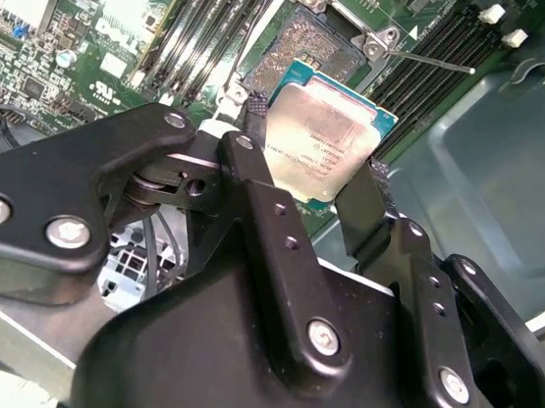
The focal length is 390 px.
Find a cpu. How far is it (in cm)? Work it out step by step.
Position in the image: (325, 138)
Edges: (267, 111), (360, 165)
Apparent size = sqrt((360 - 267)**2 + (165 - 111)**2) = 108 px
Actual size ~ 4.1 cm
Distance from the camera = focal length * actual size / apparent size = 390 * 4.1 / 108 = 14.8 cm
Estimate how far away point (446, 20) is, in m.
0.217
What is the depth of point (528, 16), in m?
0.216
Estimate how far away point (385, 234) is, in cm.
12.1
